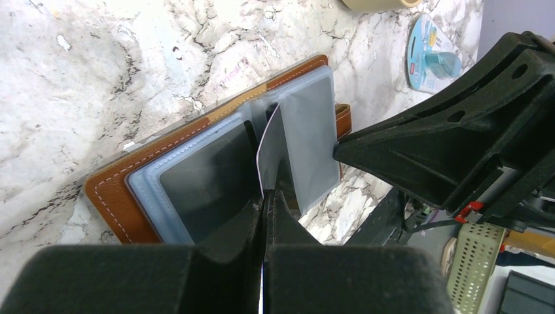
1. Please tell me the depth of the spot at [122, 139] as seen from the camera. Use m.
~0.11 meters
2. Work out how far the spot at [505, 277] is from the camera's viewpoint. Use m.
~2.24 meters
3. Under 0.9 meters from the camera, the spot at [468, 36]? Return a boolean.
True
